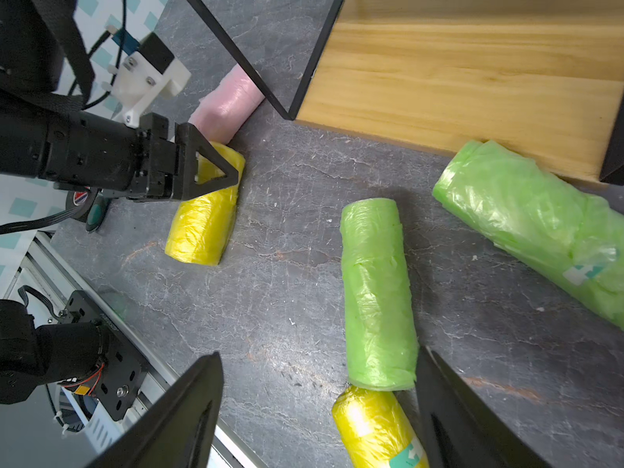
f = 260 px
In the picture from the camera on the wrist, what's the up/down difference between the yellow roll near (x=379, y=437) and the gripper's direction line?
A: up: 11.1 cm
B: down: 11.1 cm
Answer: B
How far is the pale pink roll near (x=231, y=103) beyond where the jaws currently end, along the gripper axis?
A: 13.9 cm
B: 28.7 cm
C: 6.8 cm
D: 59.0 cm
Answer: B
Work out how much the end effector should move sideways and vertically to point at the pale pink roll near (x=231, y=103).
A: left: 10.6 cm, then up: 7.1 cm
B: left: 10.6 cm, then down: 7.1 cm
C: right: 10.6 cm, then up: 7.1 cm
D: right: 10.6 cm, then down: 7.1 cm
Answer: A
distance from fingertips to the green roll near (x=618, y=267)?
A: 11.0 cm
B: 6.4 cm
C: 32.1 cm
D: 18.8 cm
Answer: D
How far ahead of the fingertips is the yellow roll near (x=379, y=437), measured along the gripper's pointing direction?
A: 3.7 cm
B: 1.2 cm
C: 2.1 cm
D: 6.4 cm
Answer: A
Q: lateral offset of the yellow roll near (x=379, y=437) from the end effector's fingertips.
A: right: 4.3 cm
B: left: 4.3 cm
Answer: A
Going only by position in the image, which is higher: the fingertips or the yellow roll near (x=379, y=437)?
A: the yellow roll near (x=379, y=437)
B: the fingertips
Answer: B
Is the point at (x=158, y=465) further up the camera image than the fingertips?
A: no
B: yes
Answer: A
